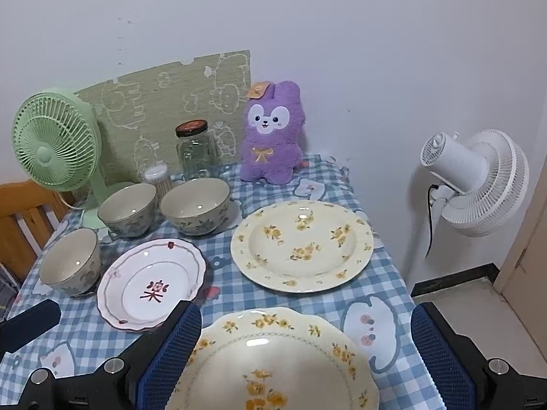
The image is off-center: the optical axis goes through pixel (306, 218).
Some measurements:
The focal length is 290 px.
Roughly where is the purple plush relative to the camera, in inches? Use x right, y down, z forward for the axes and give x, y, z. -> [-2.5, -8.6, 22.5]
